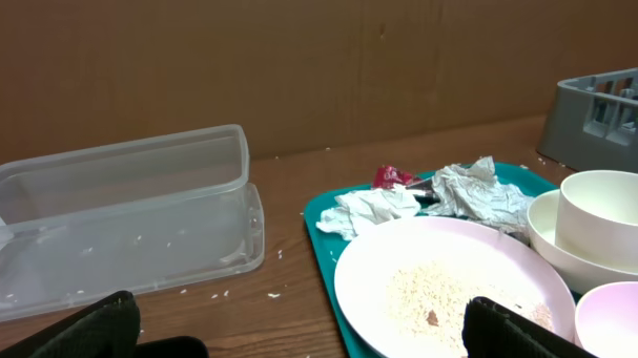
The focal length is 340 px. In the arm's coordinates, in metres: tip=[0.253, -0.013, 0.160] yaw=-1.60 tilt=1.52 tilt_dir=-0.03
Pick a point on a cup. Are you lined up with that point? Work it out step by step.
Cup: pixel (597, 222)
Where the gripper would land if it went straight down: below the image
Offset right in the image ~ 0.211 m
Offset up in the image ~ 0.139 m
Image right, in the arm's axes = (cos(yaw), sin(yaw)) = (cos(-1.60), sin(-1.60)) = (-0.029, -1.000)
Image up, in the arm's axes = (-sin(yaw), cos(yaw)) = (1.000, -0.029)
Move = offset right * image right + offset up * image up = 0.211 * (-0.029, -1.000) + 0.139 * (1.000, -0.029) = (0.133, -0.215) m
Goal = tip + move = (0.253, -0.013) + (0.133, -0.215) = (0.386, -0.228) m
Length of the move = sqrt(0.133**2 + (-0.215)**2) = 0.253 m
Lined up (within 0.02 m)? 0.253 >= 0.02, so no
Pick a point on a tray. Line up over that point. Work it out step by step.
Tray: pixel (328, 245)
Where the gripper would land if it went straight down: below the image
Offset right in the image ~ 0.014 m
Offset up in the image ~ 0.237 m
Image right, in the arm's axes = (cos(yaw), sin(yaw)) = (cos(-1.60), sin(-1.60)) = (-0.029, -1.000)
Image up, in the arm's axes = (-sin(yaw), cos(yaw)) = (1.000, -0.029)
Move = offset right * image right + offset up * image up = 0.014 * (-0.029, -1.000) + 0.237 * (1.000, -0.029) = (0.237, -0.021) m
Goal = tip + move = (0.253, -0.013) + (0.237, -0.021) = (0.490, -0.034) m
Length of the move = sqrt(0.237**2 + (-0.021)**2) = 0.238 m
Lined up before the move (within 0.02 m)? 0.238 >= 0.02, so no
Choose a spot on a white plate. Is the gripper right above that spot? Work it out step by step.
White plate: pixel (403, 243)
Where the gripper would land if it went straight down: below the image
Offset right in the image ~ 0.092 m
Offset up in the image ~ 0.220 m
Image right, in the arm's axes = (cos(yaw), sin(yaw)) = (cos(-1.60), sin(-1.60)) = (-0.029, -1.000)
Image up, in the arm's axes = (-sin(yaw), cos(yaw)) = (1.000, -0.029)
Move = offset right * image right + offset up * image up = 0.092 * (-0.029, -1.000) + 0.220 * (1.000, -0.029) = (0.217, -0.098) m
Goal = tip + move = (0.253, -0.013) + (0.217, -0.098) = (0.470, -0.111) m
Length of the move = sqrt(0.217**2 + (-0.098)**2) = 0.238 m
Lined up (within 0.02 m)? 0.238 >= 0.02, so no
